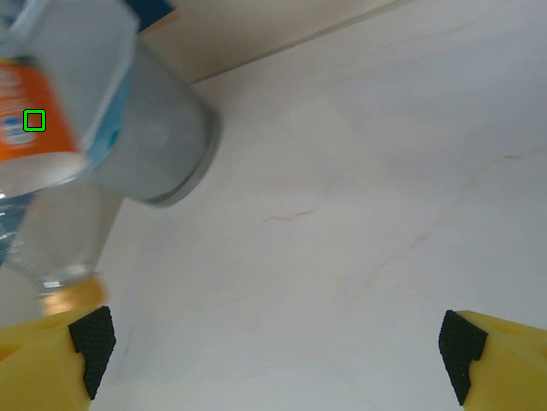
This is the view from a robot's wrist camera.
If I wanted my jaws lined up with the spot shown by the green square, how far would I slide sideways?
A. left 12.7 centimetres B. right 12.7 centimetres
A
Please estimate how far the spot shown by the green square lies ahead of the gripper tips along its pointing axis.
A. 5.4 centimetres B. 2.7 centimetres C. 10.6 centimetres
C
